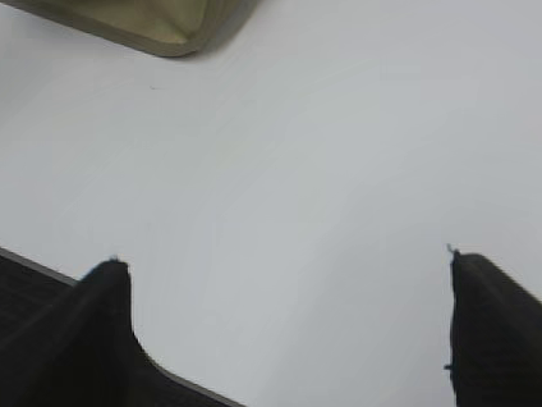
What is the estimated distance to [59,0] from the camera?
45.9 cm

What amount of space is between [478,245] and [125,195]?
0.715ft

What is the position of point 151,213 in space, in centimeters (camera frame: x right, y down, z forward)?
(-7.3, 0.6, 38.8)

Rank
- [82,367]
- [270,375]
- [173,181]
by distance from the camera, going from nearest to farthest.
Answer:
[82,367]
[270,375]
[173,181]

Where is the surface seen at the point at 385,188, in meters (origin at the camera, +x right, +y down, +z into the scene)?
(0.073, -0.009, 0.395)

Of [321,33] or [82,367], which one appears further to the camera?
[321,33]

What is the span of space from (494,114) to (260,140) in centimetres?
16.2

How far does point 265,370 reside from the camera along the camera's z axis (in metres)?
0.339

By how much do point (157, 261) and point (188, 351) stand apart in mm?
57

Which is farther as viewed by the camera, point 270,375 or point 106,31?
point 106,31

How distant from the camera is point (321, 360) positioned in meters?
0.342

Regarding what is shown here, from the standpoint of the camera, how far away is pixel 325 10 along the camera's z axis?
47.5 cm

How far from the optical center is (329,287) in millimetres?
362

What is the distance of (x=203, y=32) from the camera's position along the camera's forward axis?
43.5 centimetres

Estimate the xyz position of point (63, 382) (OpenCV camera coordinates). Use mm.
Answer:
(-28, 24, 89)

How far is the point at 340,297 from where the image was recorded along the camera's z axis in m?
0.359

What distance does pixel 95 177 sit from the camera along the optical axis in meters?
0.401

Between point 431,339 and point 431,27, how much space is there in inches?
9.52

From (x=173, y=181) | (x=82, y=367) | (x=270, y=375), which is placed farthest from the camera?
(x=173, y=181)

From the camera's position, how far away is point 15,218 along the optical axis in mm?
385

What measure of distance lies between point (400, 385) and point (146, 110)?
0.786 feet

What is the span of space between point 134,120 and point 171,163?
0.142 ft
